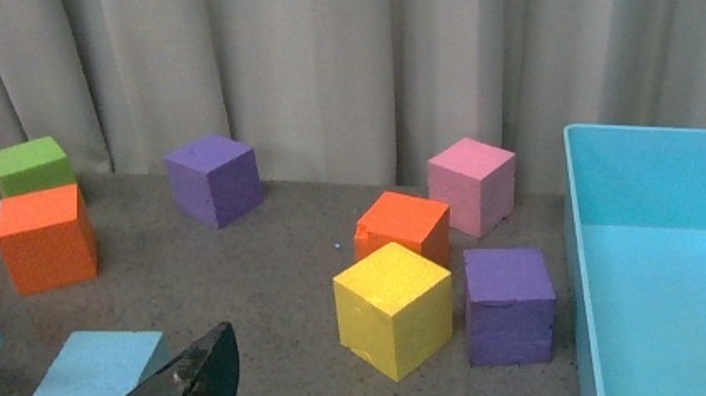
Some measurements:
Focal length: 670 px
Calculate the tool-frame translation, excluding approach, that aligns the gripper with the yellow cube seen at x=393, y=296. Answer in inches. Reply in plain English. The alignment correction needed for the yellow cube seen at x=393, y=296 in the gripper's frame is 1.7 in left and 8.4 in down.
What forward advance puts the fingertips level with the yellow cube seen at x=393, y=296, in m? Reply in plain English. Along the gripper's pointing direction, the yellow cube seen at x=393, y=296 lies ahead of the fingertips by 0.275 m.
